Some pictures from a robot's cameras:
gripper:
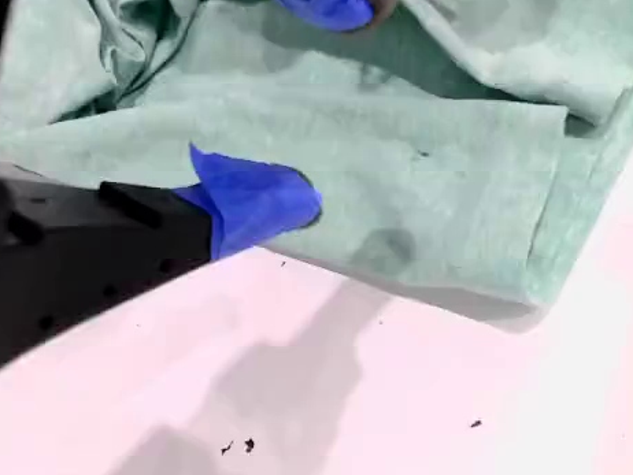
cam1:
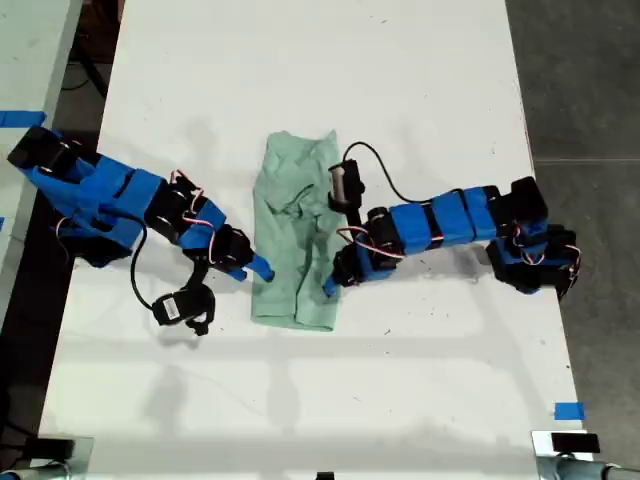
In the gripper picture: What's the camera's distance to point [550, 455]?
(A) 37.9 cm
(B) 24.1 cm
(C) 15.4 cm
(C)
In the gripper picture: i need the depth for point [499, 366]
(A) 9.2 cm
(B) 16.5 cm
(B)
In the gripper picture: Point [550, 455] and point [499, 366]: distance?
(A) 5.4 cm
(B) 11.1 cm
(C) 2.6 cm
(C)
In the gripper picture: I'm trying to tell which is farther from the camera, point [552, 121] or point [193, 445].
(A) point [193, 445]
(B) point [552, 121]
(A)
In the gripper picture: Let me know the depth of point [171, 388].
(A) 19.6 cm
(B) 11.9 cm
(A)
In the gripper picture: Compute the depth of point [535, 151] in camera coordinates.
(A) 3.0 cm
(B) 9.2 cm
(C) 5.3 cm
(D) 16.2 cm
(D)
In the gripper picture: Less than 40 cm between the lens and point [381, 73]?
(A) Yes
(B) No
(A)
